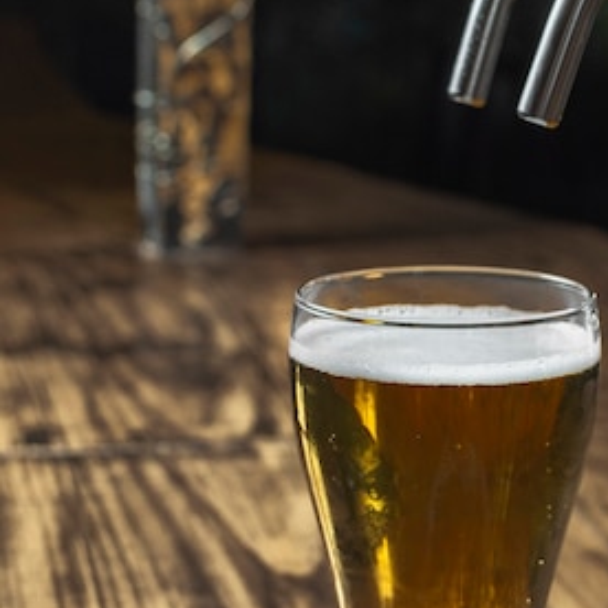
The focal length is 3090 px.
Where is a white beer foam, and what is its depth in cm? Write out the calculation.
Position in the image: (446, 346)
Edge pixels: (291, 344), (598, 349)
Size in the image = √((598 − 291)² + (349 − 344)²) = 307 px
True size ≈ 7.3 cm
Depth = focal length × true size ÷ size in the image = 3090 × 7.3 ÷ 307 = 73.5 cm
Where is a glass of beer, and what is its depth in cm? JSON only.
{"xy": [441, 536], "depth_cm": 74.4}
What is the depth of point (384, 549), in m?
0.75
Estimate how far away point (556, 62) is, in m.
0.69
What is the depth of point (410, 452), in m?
0.73
